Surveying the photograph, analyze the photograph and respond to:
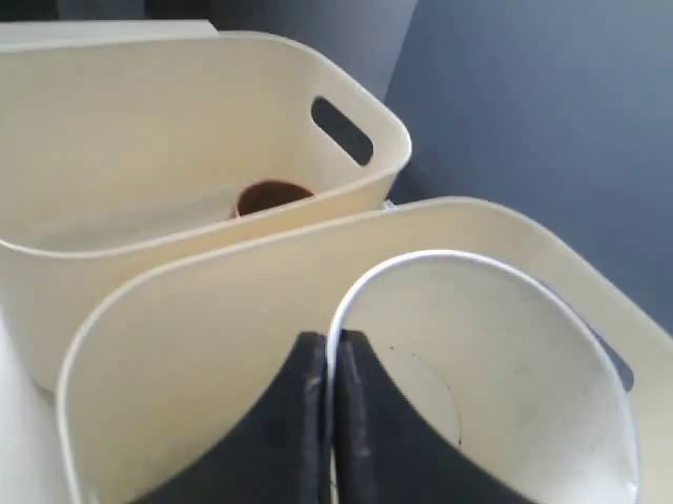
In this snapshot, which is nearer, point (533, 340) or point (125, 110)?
point (533, 340)

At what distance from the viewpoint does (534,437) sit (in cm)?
14.2

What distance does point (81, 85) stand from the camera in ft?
1.11

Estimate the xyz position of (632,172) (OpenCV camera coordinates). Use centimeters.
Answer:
(34.6, -6.6, 61.0)

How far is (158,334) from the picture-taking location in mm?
219

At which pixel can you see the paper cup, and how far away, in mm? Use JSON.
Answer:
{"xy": [494, 358], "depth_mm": 154}

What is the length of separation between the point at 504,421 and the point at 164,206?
1.136 ft

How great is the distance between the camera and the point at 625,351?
26.0 centimetres

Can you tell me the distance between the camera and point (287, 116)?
43.2 cm

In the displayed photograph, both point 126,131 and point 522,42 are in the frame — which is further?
point 522,42

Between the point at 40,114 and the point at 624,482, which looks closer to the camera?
the point at 624,482

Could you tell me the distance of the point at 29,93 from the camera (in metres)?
0.32

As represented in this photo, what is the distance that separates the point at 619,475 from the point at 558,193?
0.64 metres

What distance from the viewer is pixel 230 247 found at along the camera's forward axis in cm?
22.3

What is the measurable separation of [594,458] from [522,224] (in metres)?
0.18

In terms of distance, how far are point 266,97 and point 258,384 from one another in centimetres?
23.5

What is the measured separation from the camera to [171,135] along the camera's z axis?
0.40 metres

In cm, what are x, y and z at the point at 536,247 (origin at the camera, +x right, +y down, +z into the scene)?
(11.3, 1.0, 29.3)
